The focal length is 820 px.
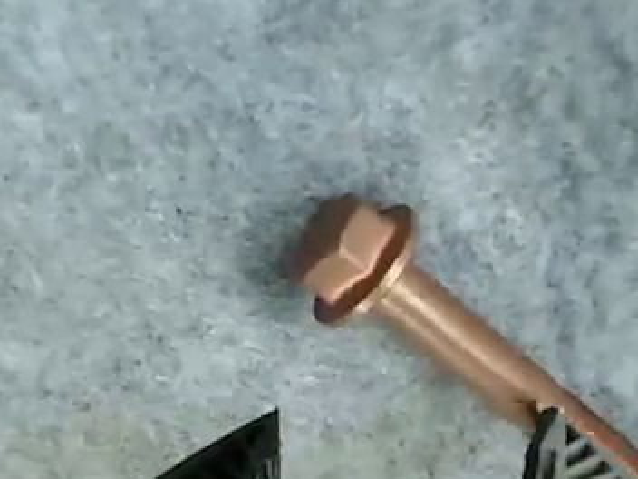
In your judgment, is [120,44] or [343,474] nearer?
[120,44]

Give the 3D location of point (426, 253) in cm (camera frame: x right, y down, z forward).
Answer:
(1.6, 0.2, 12.0)

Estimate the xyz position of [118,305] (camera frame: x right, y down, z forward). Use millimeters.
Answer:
(-30, 10, 123)

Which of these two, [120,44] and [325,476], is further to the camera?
[325,476]

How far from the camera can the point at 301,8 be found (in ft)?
0.356

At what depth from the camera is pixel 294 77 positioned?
11.1cm

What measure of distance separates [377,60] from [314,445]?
0.200ft

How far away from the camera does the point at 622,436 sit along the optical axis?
129 mm

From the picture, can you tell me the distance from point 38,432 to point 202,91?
6.2 cm

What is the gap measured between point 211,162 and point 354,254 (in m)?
0.024

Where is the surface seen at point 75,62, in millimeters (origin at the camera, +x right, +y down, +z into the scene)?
(-32, -23, 111)

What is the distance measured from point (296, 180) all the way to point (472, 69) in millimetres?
28

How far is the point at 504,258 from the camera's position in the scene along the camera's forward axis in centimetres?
12.0

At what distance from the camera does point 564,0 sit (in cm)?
10.8

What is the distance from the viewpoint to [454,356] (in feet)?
0.387

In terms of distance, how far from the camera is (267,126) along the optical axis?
114mm

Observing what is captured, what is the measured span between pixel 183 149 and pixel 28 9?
26 mm

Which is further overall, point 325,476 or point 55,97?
point 325,476

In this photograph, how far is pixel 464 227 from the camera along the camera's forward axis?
11.8cm

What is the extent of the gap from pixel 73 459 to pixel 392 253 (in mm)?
65

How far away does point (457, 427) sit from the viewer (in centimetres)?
12.9
